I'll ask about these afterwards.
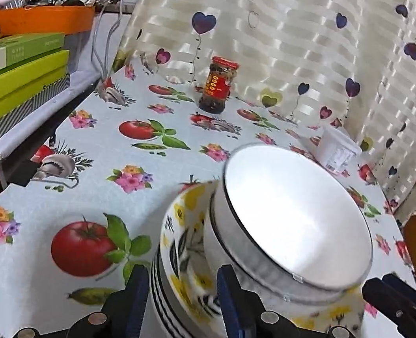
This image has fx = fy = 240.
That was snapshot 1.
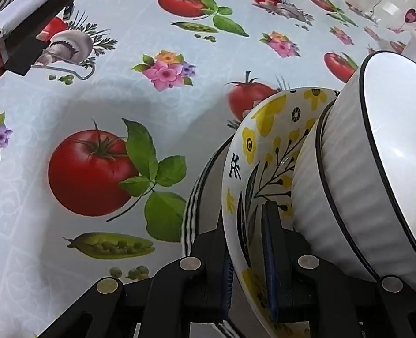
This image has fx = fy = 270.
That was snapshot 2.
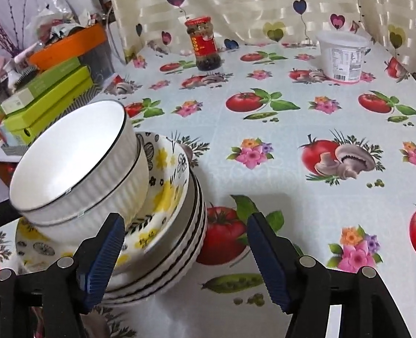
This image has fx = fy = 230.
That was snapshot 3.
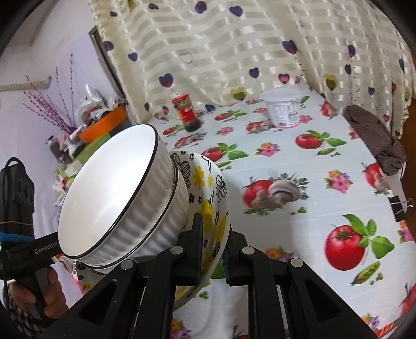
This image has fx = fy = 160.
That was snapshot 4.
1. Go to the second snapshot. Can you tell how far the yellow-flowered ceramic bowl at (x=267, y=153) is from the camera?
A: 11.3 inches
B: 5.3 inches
B: 5.3 inches
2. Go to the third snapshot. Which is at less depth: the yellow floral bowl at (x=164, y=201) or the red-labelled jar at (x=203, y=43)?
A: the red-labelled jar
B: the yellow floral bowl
B: the yellow floral bowl
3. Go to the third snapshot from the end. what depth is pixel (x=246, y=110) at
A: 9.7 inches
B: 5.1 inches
A: 9.7 inches
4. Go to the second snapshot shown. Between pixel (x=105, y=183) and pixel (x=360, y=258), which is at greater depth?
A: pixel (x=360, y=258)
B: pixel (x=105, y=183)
B: pixel (x=105, y=183)
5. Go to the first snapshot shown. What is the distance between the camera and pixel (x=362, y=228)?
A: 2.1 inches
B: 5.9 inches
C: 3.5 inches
B: 5.9 inches
